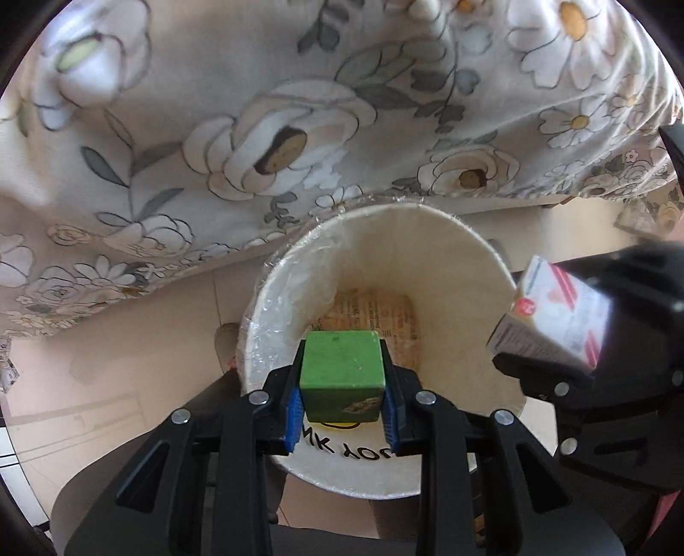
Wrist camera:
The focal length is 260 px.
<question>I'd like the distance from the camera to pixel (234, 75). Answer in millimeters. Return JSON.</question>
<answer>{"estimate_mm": 54}</answer>
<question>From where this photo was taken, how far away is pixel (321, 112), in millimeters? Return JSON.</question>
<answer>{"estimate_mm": 90}</answer>
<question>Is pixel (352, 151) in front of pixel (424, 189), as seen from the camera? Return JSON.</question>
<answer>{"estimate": true}</answer>
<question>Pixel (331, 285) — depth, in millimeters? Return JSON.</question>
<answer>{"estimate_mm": 311}</answer>
